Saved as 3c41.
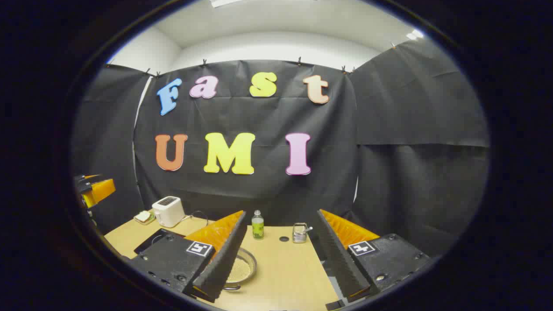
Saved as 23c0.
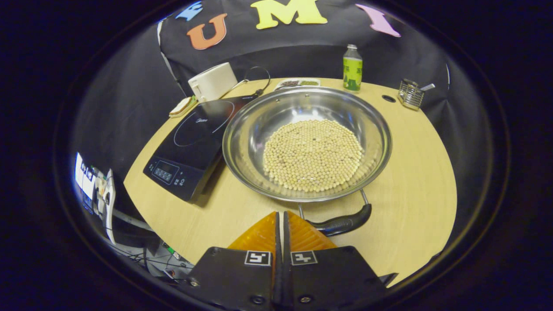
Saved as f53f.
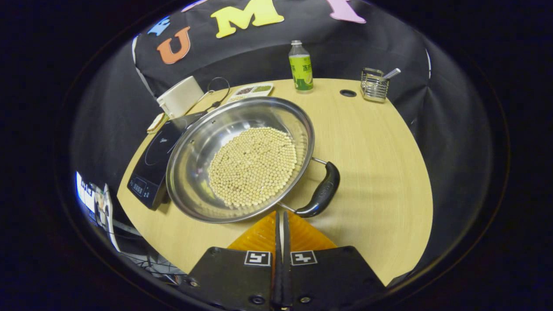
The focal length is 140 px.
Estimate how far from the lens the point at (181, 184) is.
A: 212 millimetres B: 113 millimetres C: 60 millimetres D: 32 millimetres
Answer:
A
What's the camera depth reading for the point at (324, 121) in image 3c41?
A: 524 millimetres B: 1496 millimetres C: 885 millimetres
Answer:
C
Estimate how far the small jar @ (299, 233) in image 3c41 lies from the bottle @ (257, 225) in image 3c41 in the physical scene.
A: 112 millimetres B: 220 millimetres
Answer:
B
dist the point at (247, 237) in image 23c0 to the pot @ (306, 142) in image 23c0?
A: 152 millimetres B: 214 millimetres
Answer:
B
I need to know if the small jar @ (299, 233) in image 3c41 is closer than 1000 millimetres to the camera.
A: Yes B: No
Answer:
A
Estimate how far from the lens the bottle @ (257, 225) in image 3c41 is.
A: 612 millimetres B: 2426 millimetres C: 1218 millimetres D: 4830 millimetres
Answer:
A
